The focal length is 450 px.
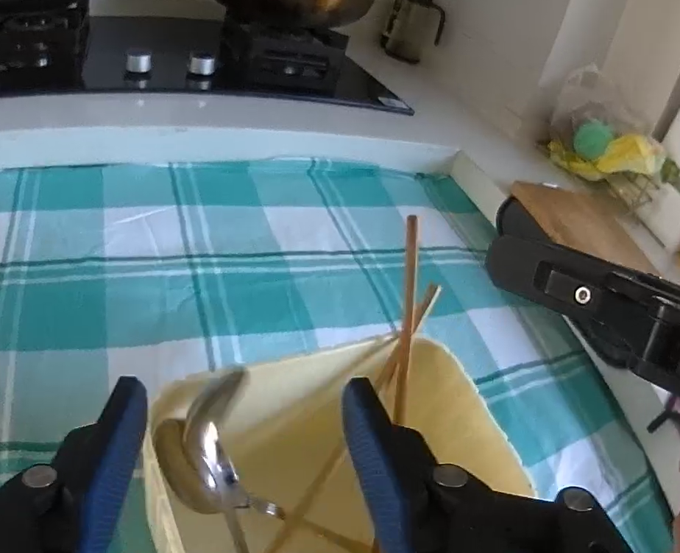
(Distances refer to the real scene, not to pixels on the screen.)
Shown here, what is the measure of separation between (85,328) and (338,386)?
0.207 m

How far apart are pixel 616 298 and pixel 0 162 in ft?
1.760

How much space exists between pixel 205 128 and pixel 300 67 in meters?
0.295

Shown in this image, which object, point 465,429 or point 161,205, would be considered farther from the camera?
point 161,205

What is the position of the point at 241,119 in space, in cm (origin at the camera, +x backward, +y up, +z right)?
(-51.2, 18.8, -11.3)

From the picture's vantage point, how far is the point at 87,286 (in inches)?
13.16

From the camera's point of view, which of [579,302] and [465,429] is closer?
[579,302]

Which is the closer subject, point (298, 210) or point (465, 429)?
point (465, 429)

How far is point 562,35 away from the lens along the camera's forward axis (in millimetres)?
680

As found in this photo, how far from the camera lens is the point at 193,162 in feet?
1.634

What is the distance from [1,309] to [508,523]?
1.204 ft

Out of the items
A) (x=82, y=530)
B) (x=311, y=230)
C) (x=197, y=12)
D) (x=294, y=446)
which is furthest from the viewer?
(x=197, y=12)

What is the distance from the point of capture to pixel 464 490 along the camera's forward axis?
0.081 m

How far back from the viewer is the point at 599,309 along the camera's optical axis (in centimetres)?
12.6

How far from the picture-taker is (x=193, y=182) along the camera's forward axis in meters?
0.475

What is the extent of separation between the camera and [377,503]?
0.301 ft

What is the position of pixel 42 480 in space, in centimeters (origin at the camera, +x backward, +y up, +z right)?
(-6.8, -4.1, -5.5)

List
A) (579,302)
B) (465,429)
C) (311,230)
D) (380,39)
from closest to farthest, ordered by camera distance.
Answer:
(579,302) → (465,429) → (311,230) → (380,39)

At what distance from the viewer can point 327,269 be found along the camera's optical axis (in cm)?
44.7

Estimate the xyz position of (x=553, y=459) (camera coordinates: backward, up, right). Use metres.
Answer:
(-0.362, -0.162, 0.204)

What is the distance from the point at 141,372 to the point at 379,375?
0.576 feet

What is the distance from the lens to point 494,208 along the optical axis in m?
0.601

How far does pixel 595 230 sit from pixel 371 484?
0.598 m
